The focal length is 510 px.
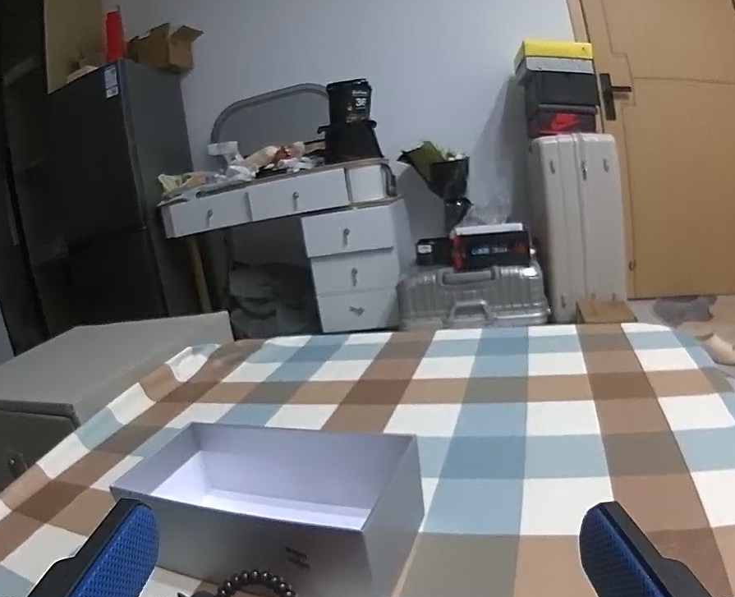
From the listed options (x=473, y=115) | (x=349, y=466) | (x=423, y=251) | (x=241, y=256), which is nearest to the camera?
(x=349, y=466)

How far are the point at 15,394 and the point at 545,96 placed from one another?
1758 millimetres

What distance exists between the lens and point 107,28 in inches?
80.49

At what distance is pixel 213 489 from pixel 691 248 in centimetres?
230.5

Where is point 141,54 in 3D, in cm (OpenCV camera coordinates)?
(-110.0, -123.2, 211.9)

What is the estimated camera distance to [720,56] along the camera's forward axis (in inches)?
67.12

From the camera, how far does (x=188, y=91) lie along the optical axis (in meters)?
2.295

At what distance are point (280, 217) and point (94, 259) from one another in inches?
37.80

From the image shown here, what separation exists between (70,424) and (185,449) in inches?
10.20

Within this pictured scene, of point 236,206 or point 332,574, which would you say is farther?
point 236,206

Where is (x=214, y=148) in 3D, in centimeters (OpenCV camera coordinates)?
(-62.1, -62.7, 195.4)

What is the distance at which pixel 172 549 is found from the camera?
27.3 cm

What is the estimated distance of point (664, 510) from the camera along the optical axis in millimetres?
265

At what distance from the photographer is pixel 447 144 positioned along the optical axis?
211.6cm

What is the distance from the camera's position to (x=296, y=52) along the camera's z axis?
213.7 cm

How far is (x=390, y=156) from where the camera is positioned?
217.7cm

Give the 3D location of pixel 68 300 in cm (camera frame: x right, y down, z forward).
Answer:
(-152.1, -2.9, 226.7)

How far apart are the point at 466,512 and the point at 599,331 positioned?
38.3 cm

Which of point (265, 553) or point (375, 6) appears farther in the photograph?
point (375, 6)

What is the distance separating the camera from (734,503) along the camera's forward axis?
24.8cm

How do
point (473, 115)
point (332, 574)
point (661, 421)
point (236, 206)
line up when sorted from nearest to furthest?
point (332, 574) → point (661, 421) → point (236, 206) → point (473, 115)

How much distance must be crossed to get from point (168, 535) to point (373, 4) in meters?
2.284

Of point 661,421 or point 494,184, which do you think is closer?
point 661,421
